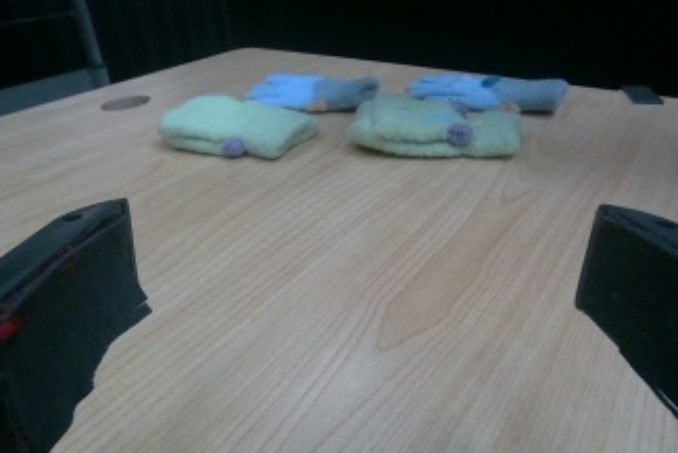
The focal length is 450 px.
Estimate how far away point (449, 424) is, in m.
0.142
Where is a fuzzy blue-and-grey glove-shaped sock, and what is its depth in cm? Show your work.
Position in the image: (485, 92)
Edge pixels: (407, 87), (563, 97)
Apparent size = sqrt((563 - 407)**2 + (97 - 87)**2) = 156 px
True size ~ 13.1 cm
Distance = focal length * true size / apparent size = 450 * 13.1 / 156 = 37.8 cm
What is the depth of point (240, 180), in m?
0.299
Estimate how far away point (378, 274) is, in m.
0.207
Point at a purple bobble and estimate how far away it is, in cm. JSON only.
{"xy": [459, 132], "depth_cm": 29.7}
